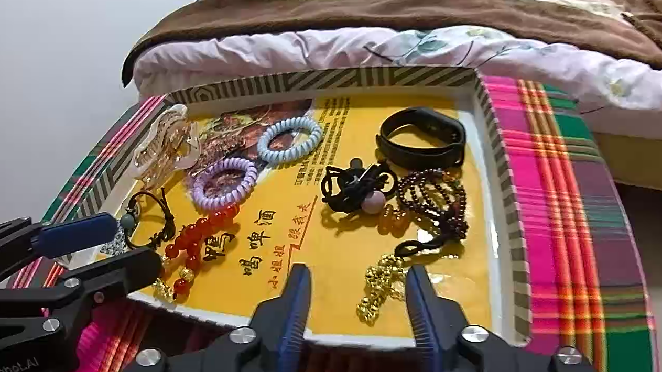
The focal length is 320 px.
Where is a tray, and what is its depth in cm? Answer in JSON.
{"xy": [350, 102], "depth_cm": 29.0}
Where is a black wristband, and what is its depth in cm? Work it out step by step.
Pixel: (435, 123)
Edges: (376, 138), (465, 138)
Apparent size = 465 − 376 = 89 px
Physical size ≈ 6.3 cm
Distance = focal length × physical size ÷ apparent size = 320 × 6.3 ÷ 89 = 22.7 cm
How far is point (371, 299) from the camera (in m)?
0.164
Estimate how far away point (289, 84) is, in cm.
29.3
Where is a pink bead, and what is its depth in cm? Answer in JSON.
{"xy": [373, 201], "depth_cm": 19.1}
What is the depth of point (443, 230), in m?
0.177
